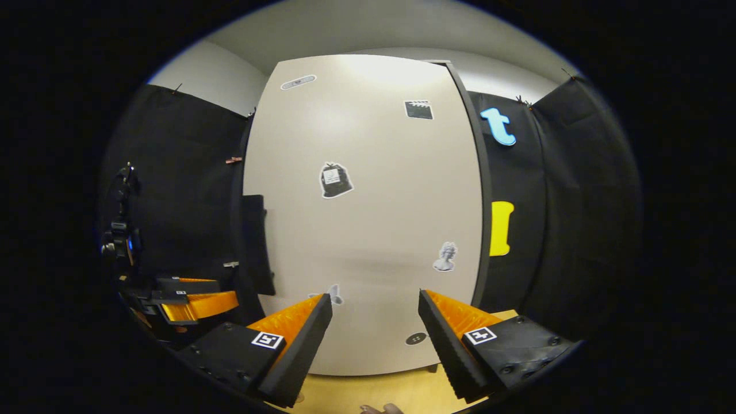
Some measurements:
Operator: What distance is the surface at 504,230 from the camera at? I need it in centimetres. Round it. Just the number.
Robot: 68
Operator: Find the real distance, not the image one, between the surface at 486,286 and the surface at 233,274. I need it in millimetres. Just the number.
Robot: 1313
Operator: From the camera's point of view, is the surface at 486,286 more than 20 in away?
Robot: yep
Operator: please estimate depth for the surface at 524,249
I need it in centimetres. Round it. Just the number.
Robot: 65
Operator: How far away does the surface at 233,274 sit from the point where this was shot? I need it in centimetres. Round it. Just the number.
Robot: 77
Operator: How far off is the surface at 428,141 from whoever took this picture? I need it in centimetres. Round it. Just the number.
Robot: 24
